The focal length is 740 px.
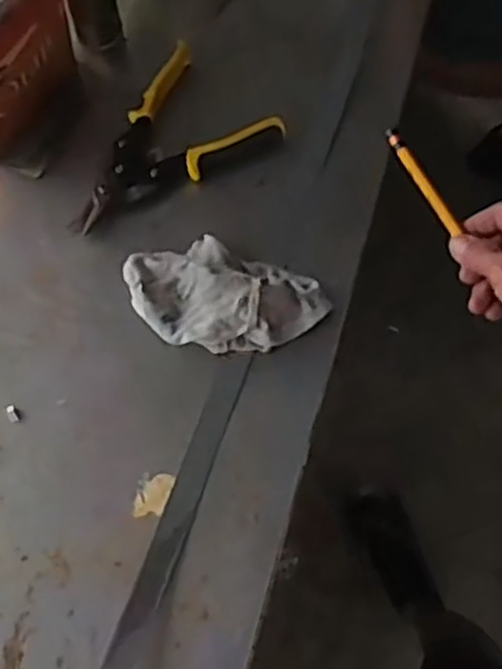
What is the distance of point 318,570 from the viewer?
53.40 inches

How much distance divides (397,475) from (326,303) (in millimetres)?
890

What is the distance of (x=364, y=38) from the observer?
84.3cm

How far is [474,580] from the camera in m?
1.378

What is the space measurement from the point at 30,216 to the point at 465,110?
4.495 ft

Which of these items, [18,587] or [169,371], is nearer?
[18,587]

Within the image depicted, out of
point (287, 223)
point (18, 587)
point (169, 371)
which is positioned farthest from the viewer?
point (287, 223)

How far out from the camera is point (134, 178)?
2.435 feet

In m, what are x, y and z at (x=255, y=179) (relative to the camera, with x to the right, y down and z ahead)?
(0.003, -0.154, 0.764)

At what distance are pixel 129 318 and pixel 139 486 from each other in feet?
0.514

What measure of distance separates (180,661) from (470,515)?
3.188ft

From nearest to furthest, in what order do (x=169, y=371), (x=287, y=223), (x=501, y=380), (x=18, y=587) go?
1. (x=18, y=587)
2. (x=169, y=371)
3. (x=287, y=223)
4. (x=501, y=380)

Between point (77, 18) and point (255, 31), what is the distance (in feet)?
0.628

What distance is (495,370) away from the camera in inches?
57.31

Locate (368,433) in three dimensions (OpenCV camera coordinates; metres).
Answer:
(0.240, 0.205, 1.525)

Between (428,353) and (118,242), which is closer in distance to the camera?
(118,242)

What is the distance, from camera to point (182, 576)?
0.604 metres

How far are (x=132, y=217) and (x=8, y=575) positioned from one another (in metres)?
0.355

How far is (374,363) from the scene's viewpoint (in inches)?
60.32

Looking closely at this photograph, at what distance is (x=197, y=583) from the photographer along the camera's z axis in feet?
1.971

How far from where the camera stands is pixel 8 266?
71.7 cm

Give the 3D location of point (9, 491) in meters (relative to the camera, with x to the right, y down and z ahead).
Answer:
(-0.213, 0.138, 0.636)

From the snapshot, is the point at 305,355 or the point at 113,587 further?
the point at 305,355
